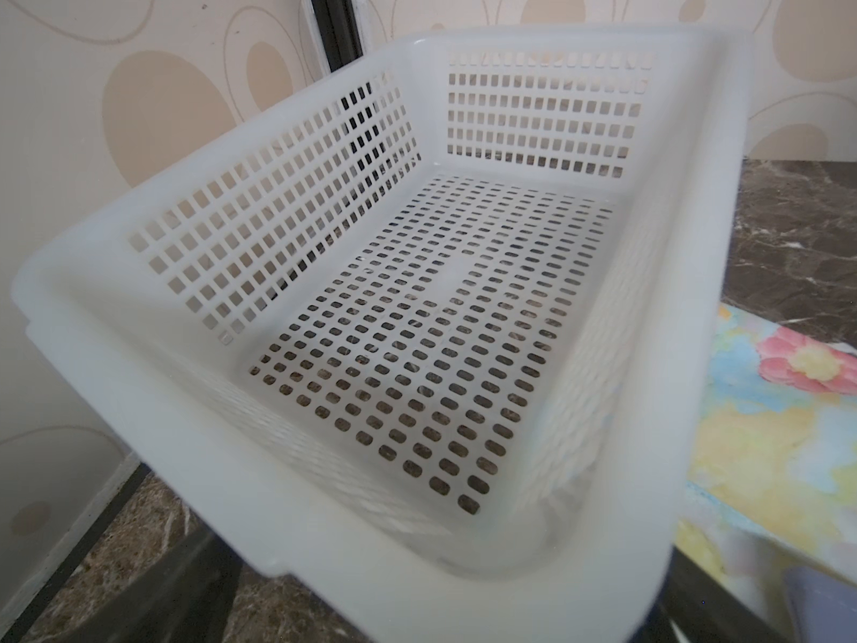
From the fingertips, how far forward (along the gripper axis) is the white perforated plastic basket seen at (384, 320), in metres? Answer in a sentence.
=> Looking down the gripper's axis, the fingertips are behind the white perforated plastic basket seen at (384, 320) by 0.158 metres.
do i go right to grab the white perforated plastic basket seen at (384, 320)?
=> No
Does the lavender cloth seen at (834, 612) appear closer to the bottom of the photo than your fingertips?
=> Yes.
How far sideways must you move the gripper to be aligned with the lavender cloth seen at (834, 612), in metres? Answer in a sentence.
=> The lateral shift required before the jaws line up with the lavender cloth seen at (834, 612) is 0.147 metres right.
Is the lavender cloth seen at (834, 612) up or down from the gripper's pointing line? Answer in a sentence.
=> For pointing at the lavender cloth seen at (834, 612), the required vertical shift in the gripper frame is down.
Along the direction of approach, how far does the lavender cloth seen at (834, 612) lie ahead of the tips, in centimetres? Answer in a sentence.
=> For the fingertips to be even with the lavender cloth seen at (834, 612), the arm must advance 0.8 centimetres.
